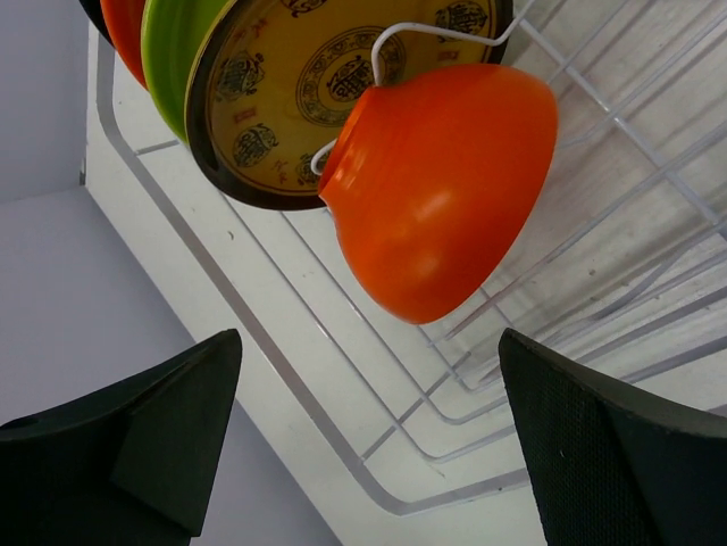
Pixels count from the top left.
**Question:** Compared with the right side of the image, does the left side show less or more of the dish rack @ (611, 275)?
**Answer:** less

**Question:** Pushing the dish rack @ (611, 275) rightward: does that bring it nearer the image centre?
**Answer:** no

